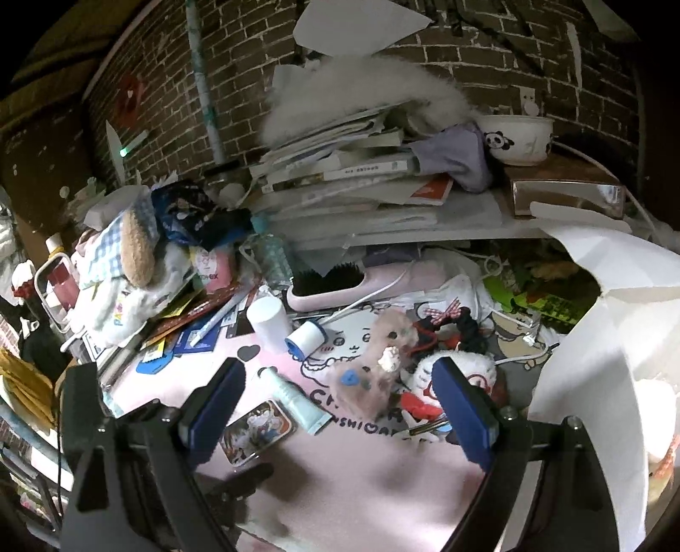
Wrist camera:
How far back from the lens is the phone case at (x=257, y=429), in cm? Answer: It's about 20.3 centimetres away.
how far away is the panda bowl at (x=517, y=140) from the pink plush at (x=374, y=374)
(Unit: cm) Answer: Somewhere around 29.6 centimetres.
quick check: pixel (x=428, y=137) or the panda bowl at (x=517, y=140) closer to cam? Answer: Pretty sure it's the panda bowl at (x=517, y=140).
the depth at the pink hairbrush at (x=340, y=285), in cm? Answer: Maybe 30.4 centimetres.
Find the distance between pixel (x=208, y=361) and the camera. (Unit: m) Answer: I'd say 0.281 metres.
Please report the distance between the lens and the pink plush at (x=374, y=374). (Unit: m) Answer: Roughly 0.199 metres from the viewpoint.
